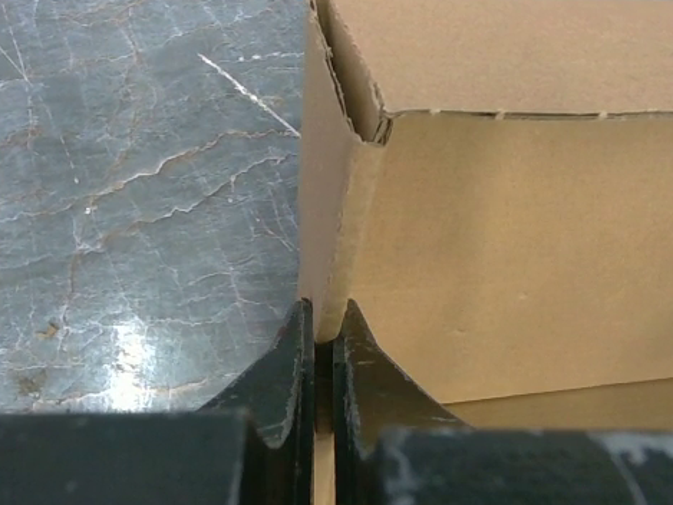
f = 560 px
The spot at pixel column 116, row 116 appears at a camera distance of 24.8 centimetres.
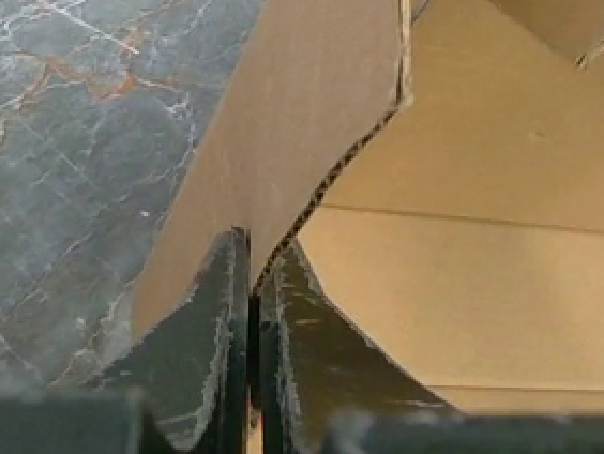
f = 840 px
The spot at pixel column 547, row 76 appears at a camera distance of 23.5 centimetres.
